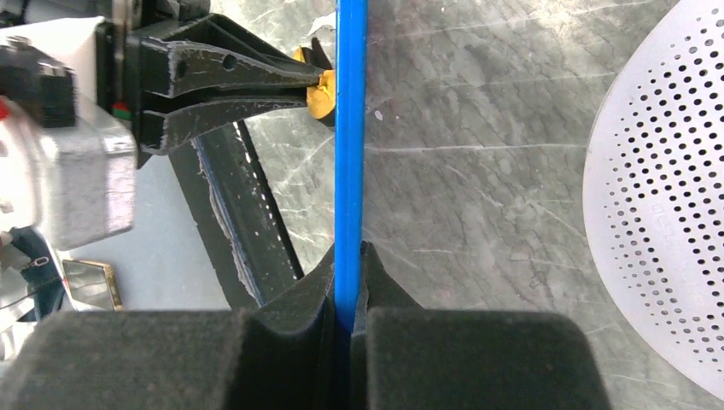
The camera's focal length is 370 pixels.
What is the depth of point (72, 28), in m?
0.135
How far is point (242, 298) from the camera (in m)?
0.399
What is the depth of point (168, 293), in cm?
47.9
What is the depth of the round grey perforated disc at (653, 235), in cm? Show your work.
Physical span ≈ 13.1 cm
Endpoints: (653, 30), (653, 348)
Span in pixels = 348 - 30 = 318 px
Distance from the camera = focal length × physical span / span in pixels = 370 × 13.1 / 318 = 15.2 cm
